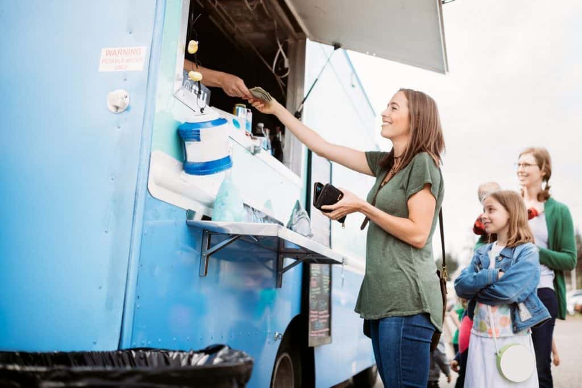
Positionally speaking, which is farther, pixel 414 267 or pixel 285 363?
pixel 285 363

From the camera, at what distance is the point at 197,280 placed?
2064 millimetres

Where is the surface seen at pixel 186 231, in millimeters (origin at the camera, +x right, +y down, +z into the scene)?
(-397, 142, 2004)

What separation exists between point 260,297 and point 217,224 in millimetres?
792

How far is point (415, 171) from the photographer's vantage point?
2.24 meters

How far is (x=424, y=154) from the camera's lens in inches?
89.7

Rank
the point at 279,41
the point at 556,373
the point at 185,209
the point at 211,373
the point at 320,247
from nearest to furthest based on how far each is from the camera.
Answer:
1. the point at 211,373
2. the point at 185,209
3. the point at 320,247
4. the point at 279,41
5. the point at 556,373

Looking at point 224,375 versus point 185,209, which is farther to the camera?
point 185,209

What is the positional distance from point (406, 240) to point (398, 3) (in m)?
1.41

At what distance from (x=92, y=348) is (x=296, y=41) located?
260 cm

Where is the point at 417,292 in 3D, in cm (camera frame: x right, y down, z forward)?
(51, 40, 213)

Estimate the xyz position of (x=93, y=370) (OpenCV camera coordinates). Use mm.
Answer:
(-417, 372, 1116)

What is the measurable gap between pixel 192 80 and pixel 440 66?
1702mm

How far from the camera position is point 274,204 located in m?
2.91

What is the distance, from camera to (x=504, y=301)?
2.78 meters

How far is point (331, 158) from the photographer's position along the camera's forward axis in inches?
111

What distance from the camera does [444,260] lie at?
8.75 ft

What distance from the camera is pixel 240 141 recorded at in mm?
2498

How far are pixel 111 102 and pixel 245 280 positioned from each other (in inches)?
41.3

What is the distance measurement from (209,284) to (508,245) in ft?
5.85

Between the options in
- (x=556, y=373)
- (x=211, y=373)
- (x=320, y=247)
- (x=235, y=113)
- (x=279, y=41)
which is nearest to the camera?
(x=211, y=373)

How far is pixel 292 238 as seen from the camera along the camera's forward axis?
2.03 m

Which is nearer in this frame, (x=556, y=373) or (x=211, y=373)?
(x=211, y=373)
